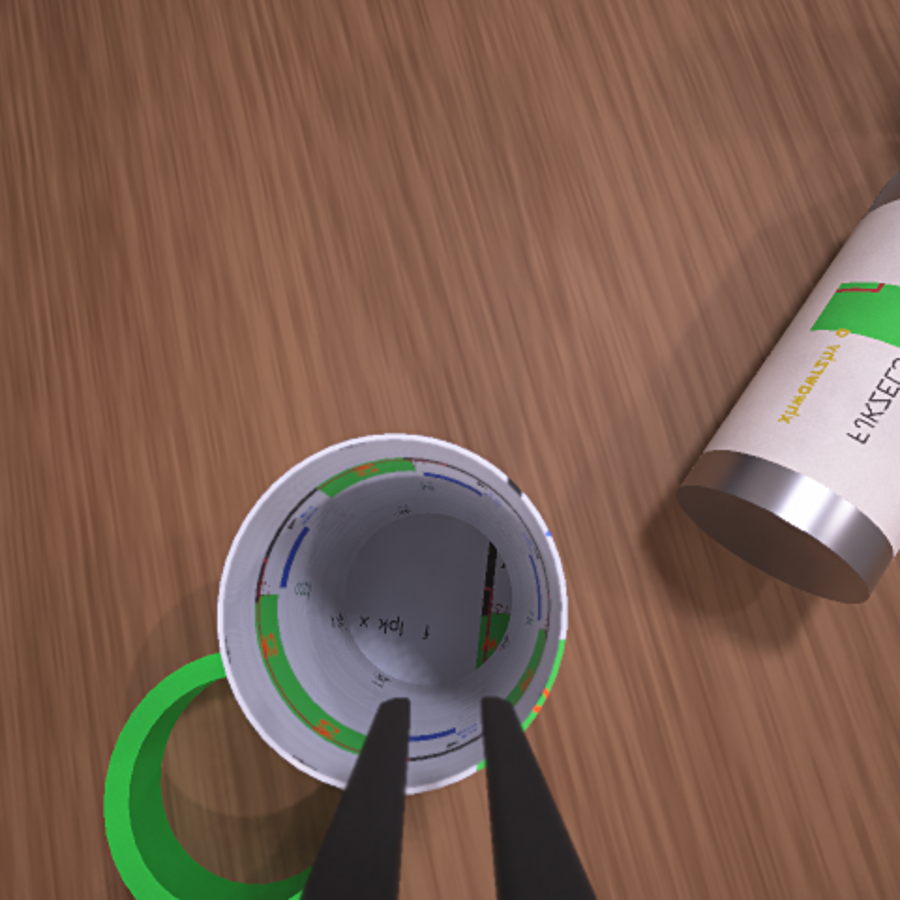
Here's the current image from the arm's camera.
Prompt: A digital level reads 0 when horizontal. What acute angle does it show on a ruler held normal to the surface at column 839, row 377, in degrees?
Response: 59

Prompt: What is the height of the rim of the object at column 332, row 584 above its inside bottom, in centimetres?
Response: 12.3

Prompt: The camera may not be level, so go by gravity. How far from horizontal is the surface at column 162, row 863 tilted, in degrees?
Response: 90

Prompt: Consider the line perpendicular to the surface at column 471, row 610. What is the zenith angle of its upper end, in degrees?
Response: 0

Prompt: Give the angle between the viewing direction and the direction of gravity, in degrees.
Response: 12

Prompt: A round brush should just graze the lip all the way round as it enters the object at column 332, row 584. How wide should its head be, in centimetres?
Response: 7.1

